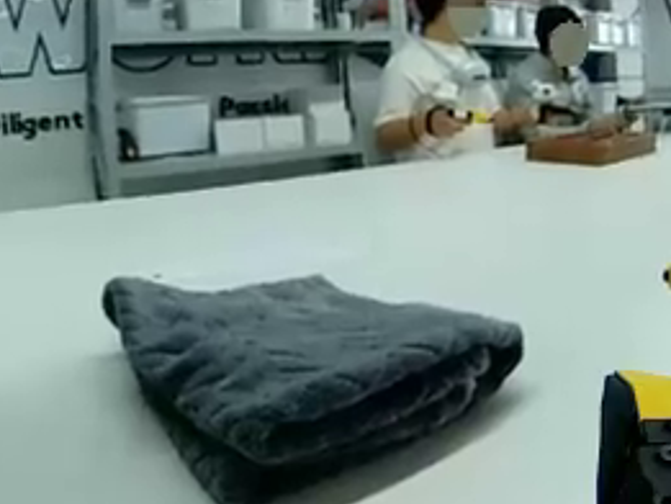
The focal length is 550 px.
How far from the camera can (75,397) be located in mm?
340

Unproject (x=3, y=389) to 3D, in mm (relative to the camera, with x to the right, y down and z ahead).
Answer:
(-234, 112, 337)

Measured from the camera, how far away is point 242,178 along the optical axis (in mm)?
2942

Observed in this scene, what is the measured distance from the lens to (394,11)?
2.62 m

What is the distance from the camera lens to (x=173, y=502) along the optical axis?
0.810ft

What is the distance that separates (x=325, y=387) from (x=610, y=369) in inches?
8.66

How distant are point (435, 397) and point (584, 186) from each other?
843 mm

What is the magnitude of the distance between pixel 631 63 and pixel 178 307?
4.95m

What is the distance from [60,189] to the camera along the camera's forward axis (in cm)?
254.7

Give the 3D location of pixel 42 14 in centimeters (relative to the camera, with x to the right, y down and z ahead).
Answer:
(-148.4, -115.7, 227.6)

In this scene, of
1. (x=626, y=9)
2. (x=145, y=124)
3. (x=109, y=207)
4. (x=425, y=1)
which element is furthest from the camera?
(x=626, y=9)

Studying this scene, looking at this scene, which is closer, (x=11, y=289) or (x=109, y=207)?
(x=11, y=289)

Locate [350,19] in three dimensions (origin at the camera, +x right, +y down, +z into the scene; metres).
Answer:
(0.104, -1.312, 2.904)

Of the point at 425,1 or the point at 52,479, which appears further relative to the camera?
the point at 425,1

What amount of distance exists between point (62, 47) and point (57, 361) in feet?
8.38

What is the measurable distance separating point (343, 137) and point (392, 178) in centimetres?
171.3

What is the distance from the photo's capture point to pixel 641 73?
413.7cm

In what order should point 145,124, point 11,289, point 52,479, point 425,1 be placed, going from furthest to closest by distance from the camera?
point 145,124 > point 425,1 > point 11,289 > point 52,479

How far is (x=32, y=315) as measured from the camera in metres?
0.48

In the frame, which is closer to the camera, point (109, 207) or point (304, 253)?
point (304, 253)

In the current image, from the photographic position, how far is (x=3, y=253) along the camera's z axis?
69.4 centimetres

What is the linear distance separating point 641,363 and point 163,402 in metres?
0.32

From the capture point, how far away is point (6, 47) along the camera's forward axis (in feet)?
7.28
